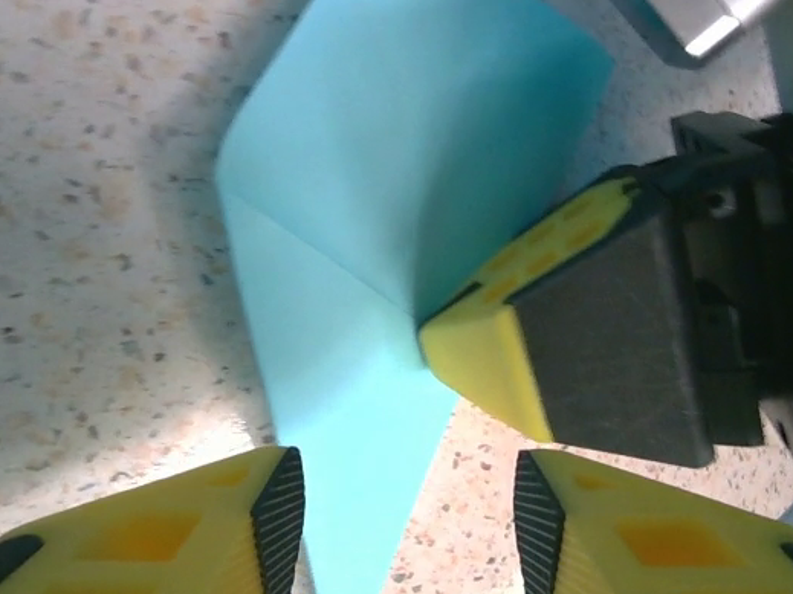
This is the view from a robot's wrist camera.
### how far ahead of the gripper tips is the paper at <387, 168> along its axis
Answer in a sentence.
Moving straight along its axis, the tool tip reaches the level of the paper at <387, 168> after 8 centimetres.

